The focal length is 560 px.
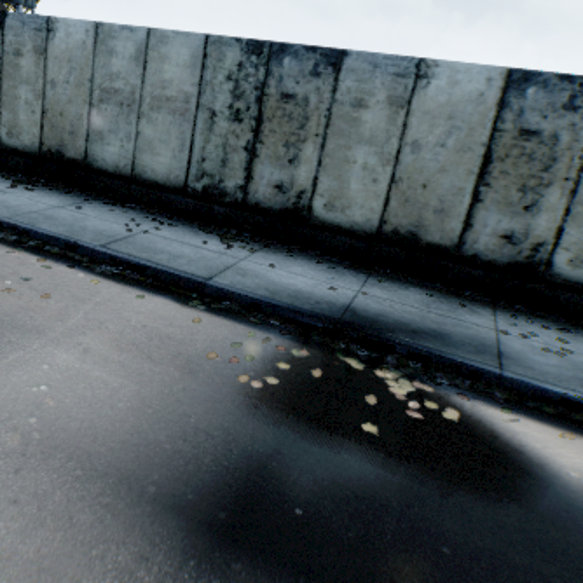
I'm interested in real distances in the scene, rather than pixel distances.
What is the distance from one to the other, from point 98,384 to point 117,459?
3.47 ft

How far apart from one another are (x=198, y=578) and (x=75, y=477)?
1132mm

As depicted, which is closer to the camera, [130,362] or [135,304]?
[130,362]

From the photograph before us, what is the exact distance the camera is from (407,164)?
9.39 m

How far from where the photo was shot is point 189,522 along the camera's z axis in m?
3.79

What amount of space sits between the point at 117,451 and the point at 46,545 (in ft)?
3.32

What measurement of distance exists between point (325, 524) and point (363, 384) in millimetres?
2286

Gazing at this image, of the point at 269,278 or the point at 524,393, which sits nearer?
the point at 524,393

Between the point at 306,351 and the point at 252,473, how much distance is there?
8.00ft

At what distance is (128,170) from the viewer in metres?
10.8

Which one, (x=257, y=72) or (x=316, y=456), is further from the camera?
(x=257, y=72)

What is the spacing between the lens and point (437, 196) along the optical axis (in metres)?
9.41

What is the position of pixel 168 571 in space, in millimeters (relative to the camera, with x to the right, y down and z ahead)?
(-757, 1662, 3386)

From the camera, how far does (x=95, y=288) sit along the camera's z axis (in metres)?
7.05

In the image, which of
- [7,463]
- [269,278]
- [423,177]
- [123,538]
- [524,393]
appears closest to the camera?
[123,538]

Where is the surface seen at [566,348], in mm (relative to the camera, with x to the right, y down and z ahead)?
(3445, 687, 8152)

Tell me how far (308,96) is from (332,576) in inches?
302

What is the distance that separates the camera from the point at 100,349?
5606mm

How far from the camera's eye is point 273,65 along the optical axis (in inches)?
374

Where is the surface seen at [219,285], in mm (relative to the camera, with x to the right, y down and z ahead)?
(-1026, -98, 7593)

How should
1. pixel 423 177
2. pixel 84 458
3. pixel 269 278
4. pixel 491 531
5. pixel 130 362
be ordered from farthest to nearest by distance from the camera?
1. pixel 423 177
2. pixel 269 278
3. pixel 130 362
4. pixel 491 531
5. pixel 84 458

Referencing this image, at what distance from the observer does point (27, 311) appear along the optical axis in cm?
601

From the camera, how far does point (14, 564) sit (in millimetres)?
3102
